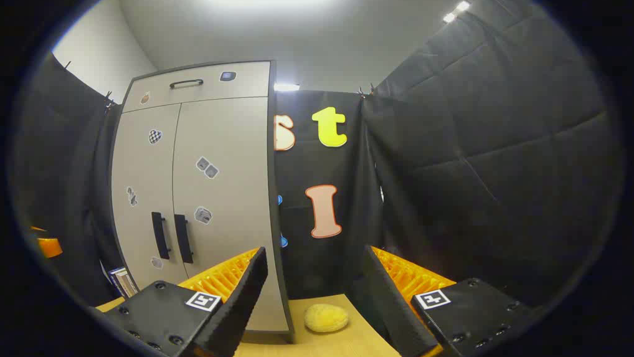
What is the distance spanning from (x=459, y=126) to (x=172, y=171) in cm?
89.6

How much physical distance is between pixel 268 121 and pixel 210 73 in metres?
0.281

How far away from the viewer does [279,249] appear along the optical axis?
439mm

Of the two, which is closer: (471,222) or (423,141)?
(471,222)

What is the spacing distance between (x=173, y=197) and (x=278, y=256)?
0.310 m

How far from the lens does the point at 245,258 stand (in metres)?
0.134

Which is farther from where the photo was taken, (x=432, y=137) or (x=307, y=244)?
(x=307, y=244)

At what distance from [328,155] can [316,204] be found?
31.8 centimetres

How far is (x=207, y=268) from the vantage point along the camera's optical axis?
404 millimetres

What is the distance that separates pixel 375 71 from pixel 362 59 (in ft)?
0.610

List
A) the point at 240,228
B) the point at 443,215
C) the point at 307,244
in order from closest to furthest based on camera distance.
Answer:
the point at 240,228 < the point at 443,215 < the point at 307,244

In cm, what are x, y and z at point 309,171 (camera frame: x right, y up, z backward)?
(-3.8, 4.1, -106.4)

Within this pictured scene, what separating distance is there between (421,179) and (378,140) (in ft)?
1.366

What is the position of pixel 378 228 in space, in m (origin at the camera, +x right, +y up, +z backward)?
(0.347, -0.326, -1.054)

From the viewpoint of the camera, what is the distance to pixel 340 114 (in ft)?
3.925

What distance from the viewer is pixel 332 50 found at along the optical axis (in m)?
1.342

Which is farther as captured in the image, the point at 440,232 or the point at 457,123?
the point at 440,232

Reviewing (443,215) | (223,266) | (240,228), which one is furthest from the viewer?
(443,215)

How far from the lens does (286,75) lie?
1173 mm

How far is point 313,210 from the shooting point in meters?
1.020

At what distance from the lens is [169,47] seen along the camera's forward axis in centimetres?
110.2

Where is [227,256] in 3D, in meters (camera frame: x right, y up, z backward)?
(-0.217, -0.219, -0.418)

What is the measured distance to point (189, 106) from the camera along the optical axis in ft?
1.447
